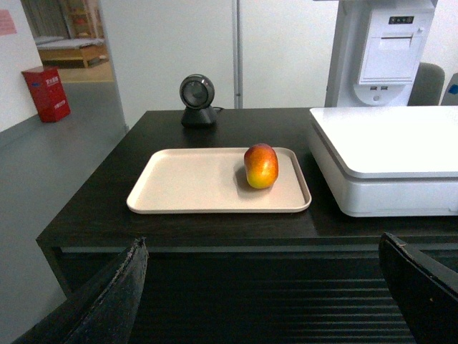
Query: Jaw opening for the mango @ (260,166)? I need it in cm. Digits only.
Result: 5.9
Query: how far away is the mango @ (260,166) from the camera in this shot
I need it in cm. Digits only.
Result: 48.3
